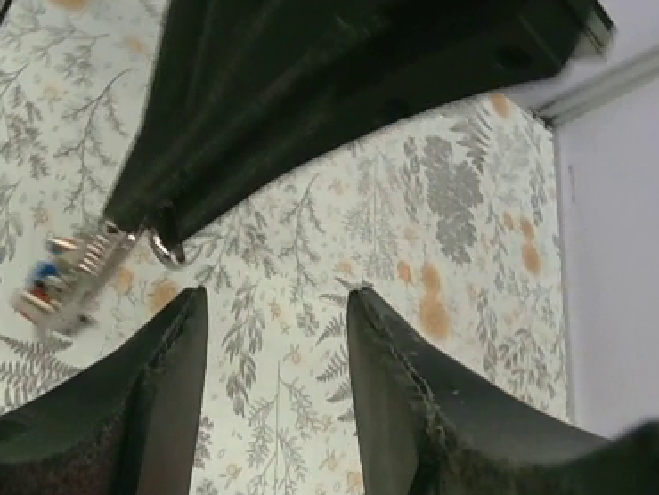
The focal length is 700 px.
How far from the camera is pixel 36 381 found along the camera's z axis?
0.426 m

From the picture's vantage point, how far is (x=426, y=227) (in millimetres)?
743

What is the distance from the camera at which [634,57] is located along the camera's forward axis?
95.3cm

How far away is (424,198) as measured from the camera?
756 millimetres

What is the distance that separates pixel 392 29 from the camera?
16.0 centimetres

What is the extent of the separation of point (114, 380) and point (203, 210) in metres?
0.097

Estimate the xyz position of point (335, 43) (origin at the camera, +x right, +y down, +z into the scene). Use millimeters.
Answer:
(1, -46, 156)

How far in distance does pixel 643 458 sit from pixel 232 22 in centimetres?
16.7

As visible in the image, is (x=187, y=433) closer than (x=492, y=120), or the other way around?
(x=187, y=433)

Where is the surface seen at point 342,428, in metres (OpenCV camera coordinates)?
(0.010, 0.149, 0.585)

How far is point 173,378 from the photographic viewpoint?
9.8 cm

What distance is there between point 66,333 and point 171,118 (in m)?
0.306

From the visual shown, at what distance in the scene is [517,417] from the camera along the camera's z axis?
0.083 metres

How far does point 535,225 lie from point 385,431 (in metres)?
0.838

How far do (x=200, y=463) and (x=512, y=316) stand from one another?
0.436 meters

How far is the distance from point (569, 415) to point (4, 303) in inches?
25.02

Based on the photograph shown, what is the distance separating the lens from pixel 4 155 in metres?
0.453

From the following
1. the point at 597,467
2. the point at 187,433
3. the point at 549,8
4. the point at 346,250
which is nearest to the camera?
the point at 597,467

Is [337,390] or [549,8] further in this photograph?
[337,390]

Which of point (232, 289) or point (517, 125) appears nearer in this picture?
point (232, 289)

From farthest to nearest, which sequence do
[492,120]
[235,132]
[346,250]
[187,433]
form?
[492,120]
[346,250]
[235,132]
[187,433]

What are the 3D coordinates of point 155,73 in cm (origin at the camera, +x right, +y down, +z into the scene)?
(-5.0, -5.0, 19.6)

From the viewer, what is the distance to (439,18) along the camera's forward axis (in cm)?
15.4
